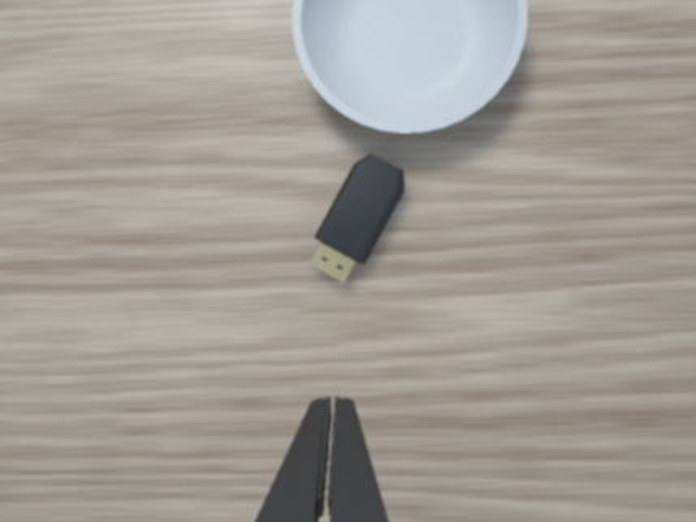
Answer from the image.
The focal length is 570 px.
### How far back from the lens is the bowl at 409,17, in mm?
That's 204 millimetres.

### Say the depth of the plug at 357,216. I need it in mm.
Maybe 200 millimetres.

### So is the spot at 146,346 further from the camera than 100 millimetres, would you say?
yes

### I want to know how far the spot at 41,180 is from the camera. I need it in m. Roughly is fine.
0.22 metres.

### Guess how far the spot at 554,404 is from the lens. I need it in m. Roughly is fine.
It's roughly 0.20 metres from the lens.

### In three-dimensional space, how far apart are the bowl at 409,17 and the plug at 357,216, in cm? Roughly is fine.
About 8 centimetres, straight-line.

